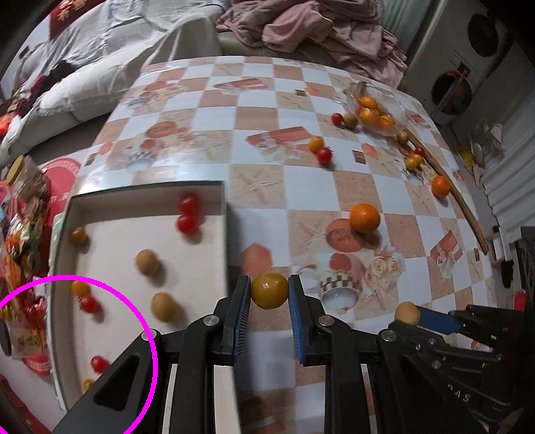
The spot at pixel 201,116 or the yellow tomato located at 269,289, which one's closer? the yellow tomato located at 269,289
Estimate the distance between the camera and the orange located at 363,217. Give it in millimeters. about 203 millimeters
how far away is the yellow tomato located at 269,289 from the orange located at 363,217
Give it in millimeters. about 143 millimeters
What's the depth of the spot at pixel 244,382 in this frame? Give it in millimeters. about 154 millimeters
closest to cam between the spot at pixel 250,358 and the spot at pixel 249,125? the spot at pixel 250,358
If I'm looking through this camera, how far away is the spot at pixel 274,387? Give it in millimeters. about 155 millimeters
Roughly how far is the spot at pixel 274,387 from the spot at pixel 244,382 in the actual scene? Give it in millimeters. about 29 millimeters
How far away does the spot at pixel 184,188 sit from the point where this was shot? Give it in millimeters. about 196 millimeters
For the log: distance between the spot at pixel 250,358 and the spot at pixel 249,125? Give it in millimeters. about 295 millimeters
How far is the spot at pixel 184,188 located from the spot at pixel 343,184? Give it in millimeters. about 193 millimeters
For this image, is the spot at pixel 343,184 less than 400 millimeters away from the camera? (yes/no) yes
